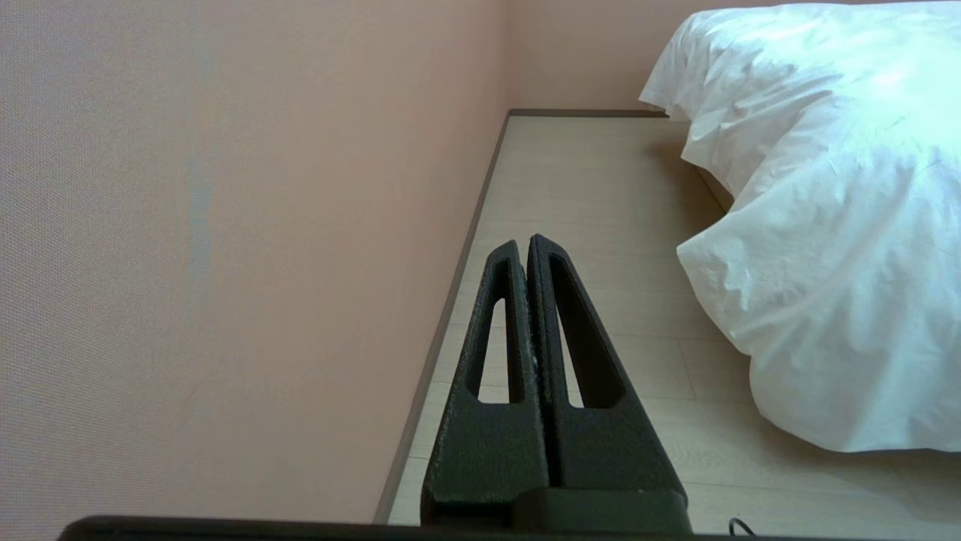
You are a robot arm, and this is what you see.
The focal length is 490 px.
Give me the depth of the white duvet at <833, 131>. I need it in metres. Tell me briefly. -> Around 0.697 m.
